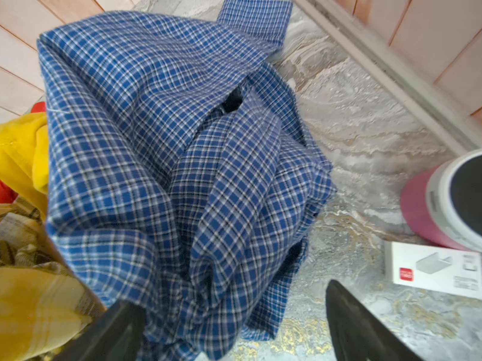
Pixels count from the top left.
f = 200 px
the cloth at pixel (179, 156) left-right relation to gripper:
left
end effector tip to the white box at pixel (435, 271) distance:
16.5 cm
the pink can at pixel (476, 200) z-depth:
12.3 cm
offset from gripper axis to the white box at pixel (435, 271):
15.3 cm right; 4.2 cm down
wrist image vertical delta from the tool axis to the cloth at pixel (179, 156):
3.9 cm up
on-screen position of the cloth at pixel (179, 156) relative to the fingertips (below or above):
above
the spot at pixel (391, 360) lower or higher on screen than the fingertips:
lower
